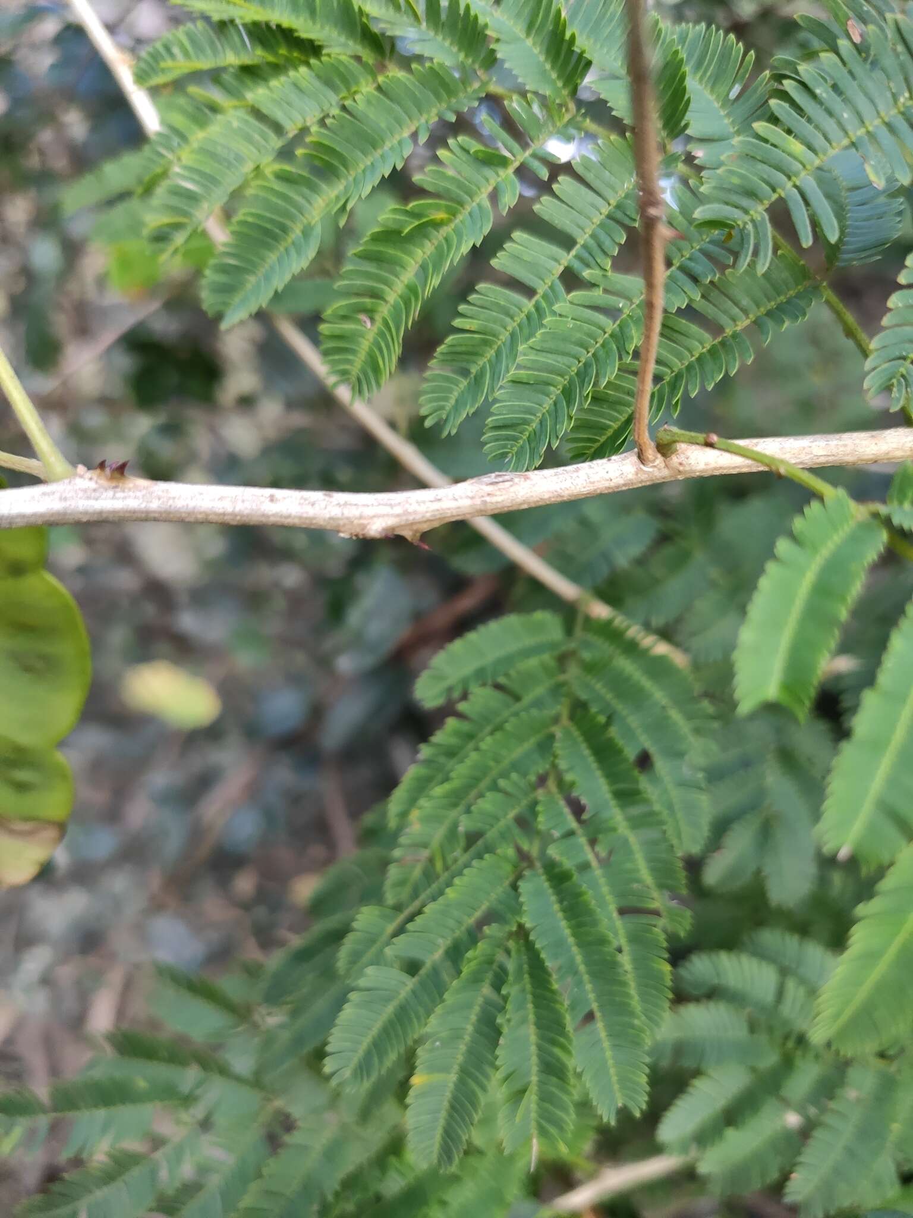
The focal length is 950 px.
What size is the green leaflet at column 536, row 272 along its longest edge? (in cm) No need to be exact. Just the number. 5
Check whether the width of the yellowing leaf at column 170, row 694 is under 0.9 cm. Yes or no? No
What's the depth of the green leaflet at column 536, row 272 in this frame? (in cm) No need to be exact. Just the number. 15
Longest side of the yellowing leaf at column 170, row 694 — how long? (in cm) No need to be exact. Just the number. 4
